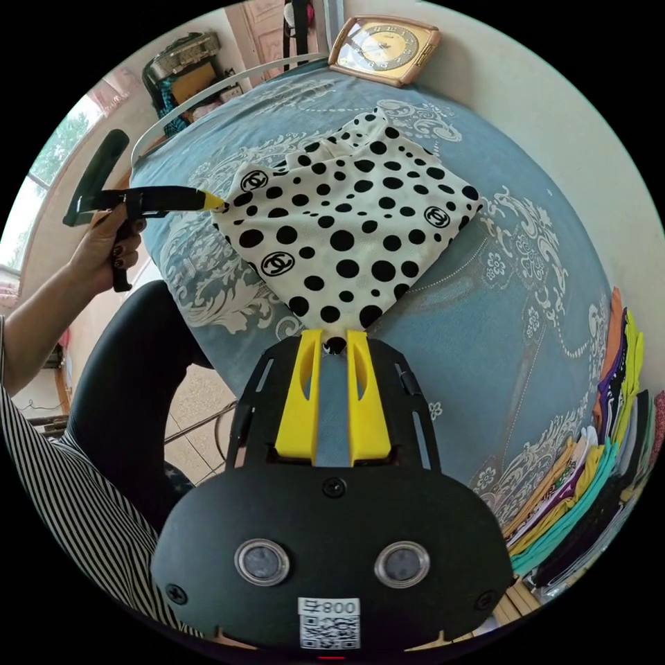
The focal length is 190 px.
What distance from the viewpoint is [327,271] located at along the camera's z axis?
0.238 meters

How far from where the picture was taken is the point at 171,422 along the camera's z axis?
87.0cm

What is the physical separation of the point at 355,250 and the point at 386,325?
0.350 ft

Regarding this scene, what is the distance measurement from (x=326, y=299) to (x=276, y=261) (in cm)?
8.4

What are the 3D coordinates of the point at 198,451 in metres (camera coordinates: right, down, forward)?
(-0.833, 0.685, 0.877)

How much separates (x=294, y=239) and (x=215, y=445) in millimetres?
1161

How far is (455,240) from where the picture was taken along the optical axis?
257 millimetres

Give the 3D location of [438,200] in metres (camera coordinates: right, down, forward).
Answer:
(0.155, -0.209, 0.227)

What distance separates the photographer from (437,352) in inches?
9.54

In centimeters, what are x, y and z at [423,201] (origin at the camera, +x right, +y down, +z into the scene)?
(13.0, -20.4, 23.0)

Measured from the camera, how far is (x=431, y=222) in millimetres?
228

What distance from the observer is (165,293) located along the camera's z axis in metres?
0.257

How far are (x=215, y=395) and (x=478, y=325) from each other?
1.078 m

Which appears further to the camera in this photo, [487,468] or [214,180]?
[214,180]

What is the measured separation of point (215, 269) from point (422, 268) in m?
0.305

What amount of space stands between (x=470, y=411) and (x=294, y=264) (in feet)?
1.054

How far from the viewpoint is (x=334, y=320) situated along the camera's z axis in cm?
23.2

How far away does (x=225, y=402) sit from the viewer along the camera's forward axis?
0.857 metres

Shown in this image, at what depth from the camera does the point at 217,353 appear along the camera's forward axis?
0.247m
